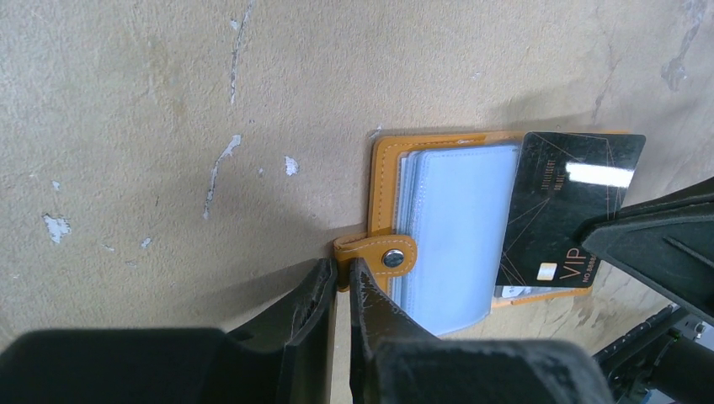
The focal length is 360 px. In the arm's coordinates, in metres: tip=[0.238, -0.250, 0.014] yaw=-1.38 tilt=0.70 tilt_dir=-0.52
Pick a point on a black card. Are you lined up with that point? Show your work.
Black card: at (576, 166)
Where the gripper would land if lowered straight down: (335, 259)
Offset right in the image ≈ 0.115 m
Offset up in the image ≈ 0.035 m
Image right, in the arm's axes = (cos(yaw), sin(yaw)) = (cos(-1.38), sin(-1.38)) = (0.190, -0.982)
Image up, in the arm's axes = (-sin(yaw), cos(yaw)) = (0.982, 0.190)
Move = offset right × image right + offset up × image up = 0.115 × (0.190, -0.982) + 0.035 × (0.982, 0.190) = (0.056, -0.106) m
Goal = tip + move = (0.238, -0.250) + (0.056, -0.106) = (0.294, -0.356) m
Distance to move = √(0.056² + (-0.106)²) = 0.120 m
Lined up (within 0.02 m)? 0.120 ≥ 0.02, so no
